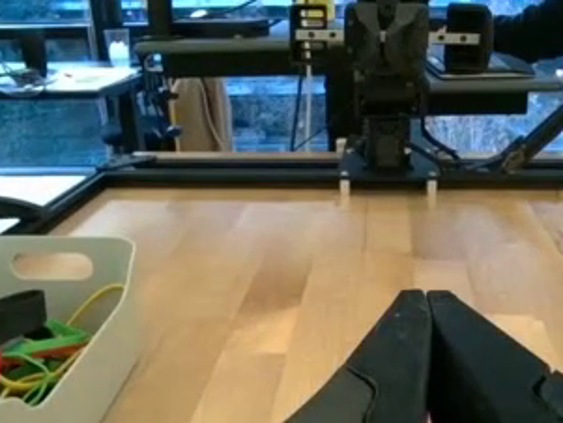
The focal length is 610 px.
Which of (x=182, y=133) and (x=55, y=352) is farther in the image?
(x=182, y=133)

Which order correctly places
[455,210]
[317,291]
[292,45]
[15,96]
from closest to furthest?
[317,291] < [292,45] < [455,210] < [15,96]

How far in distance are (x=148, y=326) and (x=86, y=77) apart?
195.8cm

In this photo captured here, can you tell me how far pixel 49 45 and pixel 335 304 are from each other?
3.051 m

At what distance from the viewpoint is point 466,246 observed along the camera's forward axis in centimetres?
57.4

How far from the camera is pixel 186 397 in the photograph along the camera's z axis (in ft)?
1.274

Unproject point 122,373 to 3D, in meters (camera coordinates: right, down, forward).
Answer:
(-0.101, 0.104, 0.402)

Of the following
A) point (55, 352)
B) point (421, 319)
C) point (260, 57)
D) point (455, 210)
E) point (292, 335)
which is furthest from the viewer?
point (260, 57)

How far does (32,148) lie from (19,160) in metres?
0.112

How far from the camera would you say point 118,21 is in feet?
9.847

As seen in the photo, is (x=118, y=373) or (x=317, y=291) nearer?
(x=118, y=373)

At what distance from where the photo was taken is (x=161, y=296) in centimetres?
51.9

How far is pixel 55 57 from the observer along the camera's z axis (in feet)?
10.399

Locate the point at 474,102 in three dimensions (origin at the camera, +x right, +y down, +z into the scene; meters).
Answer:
(0.371, -0.210, 1.131)

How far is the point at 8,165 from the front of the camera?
3689 mm

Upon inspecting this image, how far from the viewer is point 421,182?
2.378 feet

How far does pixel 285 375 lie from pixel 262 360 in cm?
2.5

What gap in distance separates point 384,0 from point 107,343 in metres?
0.371

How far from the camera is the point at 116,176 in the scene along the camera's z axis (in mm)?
808

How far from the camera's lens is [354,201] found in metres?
0.716

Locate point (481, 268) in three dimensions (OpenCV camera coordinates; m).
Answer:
(0.180, 0.051, 0.528)

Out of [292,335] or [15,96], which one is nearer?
[292,335]

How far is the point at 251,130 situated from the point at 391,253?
2.368 m
